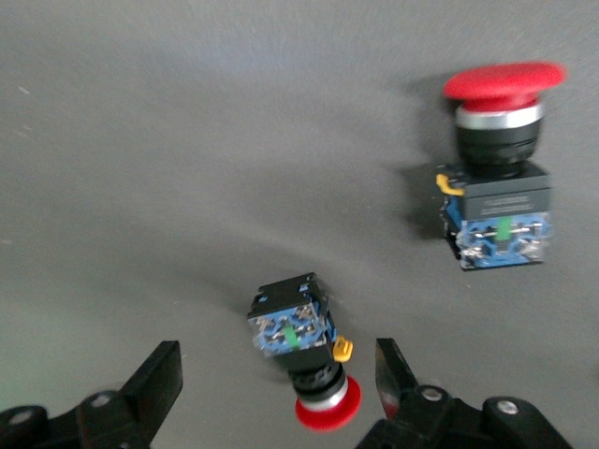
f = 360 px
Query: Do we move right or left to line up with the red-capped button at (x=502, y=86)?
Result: Right
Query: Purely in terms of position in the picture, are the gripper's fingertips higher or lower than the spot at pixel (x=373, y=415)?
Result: Higher
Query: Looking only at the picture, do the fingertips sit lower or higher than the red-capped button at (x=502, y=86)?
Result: Lower
